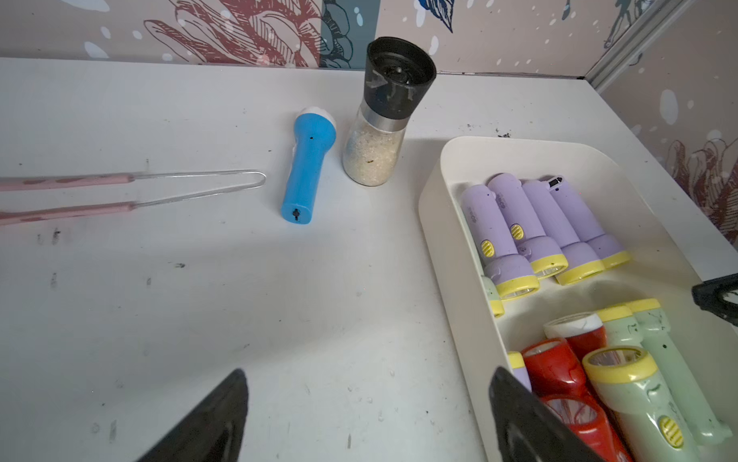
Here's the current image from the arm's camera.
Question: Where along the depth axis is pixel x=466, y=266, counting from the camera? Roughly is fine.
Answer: 22 centimeters

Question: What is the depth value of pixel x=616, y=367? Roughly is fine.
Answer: 20 centimeters

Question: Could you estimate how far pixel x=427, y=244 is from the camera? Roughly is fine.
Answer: 28 centimeters

